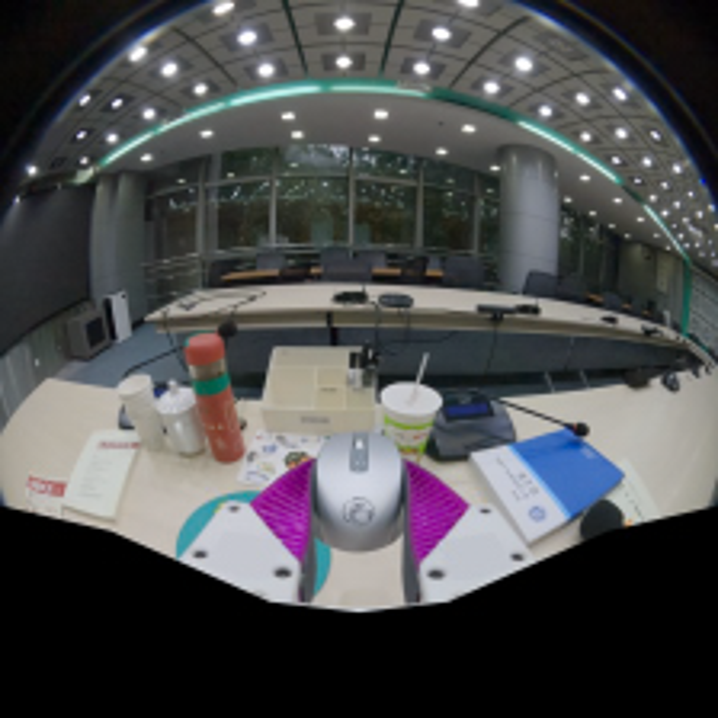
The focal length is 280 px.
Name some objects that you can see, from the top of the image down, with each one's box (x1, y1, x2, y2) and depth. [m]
black conference microphone: [478, 305, 542, 321]; 1.556 m
black conference microphone: [218, 321, 237, 343]; 0.471 m
red thermos bottle: [186, 333, 247, 462]; 0.366 m
beige storage box: [263, 346, 378, 436]; 0.557 m
paper cup with straw: [381, 356, 442, 462]; 0.387 m
white lidded mug: [115, 375, 167, 452]; 0.374 m
white bottle: [157, 381, 205, 455]; 0.400 m
blue and white book: [471, 430, 625, 545]; 0.357 m
sticker sheet: [240, 430, 327, 487]; 0.464 m
teal round mat: [176, 490, 330, 593]; 0.328 m

